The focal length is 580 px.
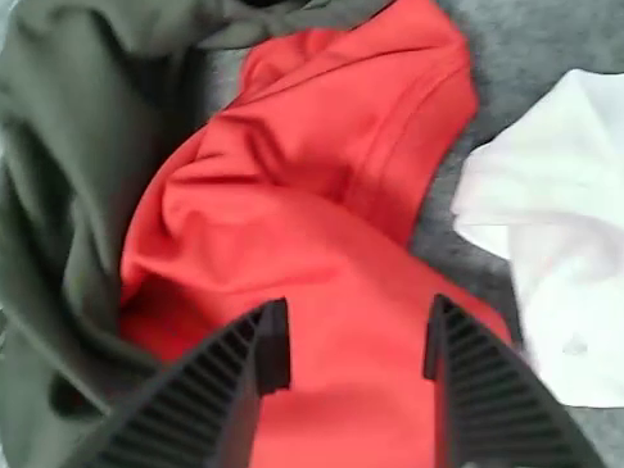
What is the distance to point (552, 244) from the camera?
19.7 cm

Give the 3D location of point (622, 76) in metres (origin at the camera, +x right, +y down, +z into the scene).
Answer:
(0.102, -0.052, 0.190)

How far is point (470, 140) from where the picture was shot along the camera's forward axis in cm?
20.8

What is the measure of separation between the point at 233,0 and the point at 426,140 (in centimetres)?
8.4

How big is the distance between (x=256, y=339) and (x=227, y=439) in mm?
24

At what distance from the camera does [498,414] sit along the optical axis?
3.61 inches

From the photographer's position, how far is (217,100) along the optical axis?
223mm

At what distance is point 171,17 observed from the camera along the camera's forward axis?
20.5 cm

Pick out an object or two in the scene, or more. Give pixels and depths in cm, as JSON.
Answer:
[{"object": "white shirt", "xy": [609, 228], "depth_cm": 19.5}]

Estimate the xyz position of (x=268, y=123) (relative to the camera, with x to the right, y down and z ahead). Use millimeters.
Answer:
(-15, -39, 202)

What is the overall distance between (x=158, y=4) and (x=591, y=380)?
199 mm

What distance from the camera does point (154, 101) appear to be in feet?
0.725

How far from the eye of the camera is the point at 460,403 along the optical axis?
95 mm

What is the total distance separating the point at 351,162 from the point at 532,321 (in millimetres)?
82

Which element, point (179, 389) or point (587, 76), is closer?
point (179, 389)

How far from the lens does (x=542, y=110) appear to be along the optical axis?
192 mm

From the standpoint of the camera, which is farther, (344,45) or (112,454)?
(344,45)
